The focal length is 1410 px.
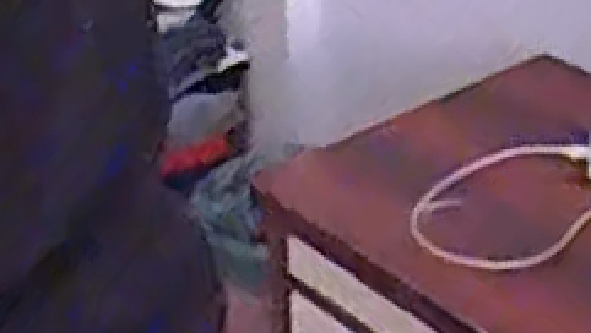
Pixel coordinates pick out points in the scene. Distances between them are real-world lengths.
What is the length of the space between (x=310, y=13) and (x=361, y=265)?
72.1 centimetres

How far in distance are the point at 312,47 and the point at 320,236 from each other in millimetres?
672

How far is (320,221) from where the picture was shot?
1.130 metres

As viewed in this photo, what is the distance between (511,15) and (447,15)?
0.106 meters

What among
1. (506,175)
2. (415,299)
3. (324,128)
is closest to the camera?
(415,299)

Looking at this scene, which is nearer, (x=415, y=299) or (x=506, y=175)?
(x=415, y=299)

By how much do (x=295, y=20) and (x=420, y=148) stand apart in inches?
24.30

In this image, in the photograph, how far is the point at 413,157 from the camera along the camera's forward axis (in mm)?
1208

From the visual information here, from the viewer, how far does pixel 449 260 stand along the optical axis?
107.9 cm

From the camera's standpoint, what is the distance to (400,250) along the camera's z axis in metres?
1.101

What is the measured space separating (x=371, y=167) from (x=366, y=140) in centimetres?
3.0

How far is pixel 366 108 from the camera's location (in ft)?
5.609

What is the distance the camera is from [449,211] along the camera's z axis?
1170 millimetres

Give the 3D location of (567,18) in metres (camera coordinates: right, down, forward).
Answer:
(0.281, -0.153, 1.451)

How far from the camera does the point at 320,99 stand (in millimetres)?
1766

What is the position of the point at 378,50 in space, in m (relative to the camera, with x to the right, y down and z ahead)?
(0.100, -0.140, 1.687)

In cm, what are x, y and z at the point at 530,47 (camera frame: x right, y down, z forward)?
(24.9, -12.6, 148.8)

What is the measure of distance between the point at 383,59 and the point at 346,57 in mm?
69

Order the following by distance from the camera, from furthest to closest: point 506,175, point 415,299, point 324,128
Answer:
point 324,128, point 506,175, point 415,299

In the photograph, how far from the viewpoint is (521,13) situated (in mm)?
1493

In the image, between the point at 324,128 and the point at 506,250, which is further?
the point at 324,128

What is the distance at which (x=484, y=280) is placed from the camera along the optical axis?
106.1cm
